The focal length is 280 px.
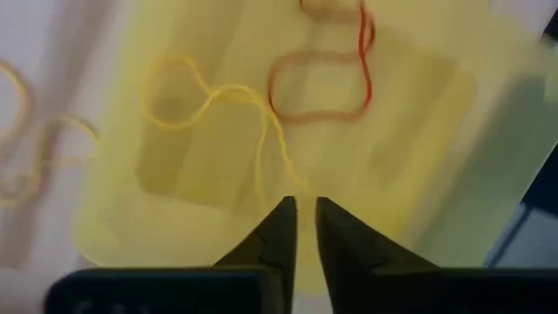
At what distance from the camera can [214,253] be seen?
22.3cm

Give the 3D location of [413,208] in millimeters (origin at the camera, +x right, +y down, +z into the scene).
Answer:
(126, 46, 269)

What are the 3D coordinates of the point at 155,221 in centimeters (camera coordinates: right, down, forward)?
(-9.0, 4.4, 20.2)

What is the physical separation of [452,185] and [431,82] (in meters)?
0.106

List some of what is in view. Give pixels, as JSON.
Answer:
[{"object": "yellow band", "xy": [205, 104]}, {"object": "red band", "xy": [323, 83]}]

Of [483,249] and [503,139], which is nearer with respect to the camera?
[503,139]

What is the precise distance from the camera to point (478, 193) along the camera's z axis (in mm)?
286

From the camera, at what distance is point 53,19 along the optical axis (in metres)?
0.149

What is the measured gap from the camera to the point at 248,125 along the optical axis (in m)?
0.197

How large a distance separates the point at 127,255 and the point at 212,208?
71 millimetres

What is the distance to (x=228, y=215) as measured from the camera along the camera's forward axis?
21.6 centimetres

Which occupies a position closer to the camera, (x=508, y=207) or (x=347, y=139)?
(x=347, y=139)

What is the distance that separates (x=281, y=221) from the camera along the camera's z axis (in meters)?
0.081

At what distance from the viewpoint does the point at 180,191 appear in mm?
199

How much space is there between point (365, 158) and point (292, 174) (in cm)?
6.4

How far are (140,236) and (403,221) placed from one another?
22.9 cm

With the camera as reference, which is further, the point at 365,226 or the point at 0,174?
the point at 0,174

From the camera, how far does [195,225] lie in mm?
212
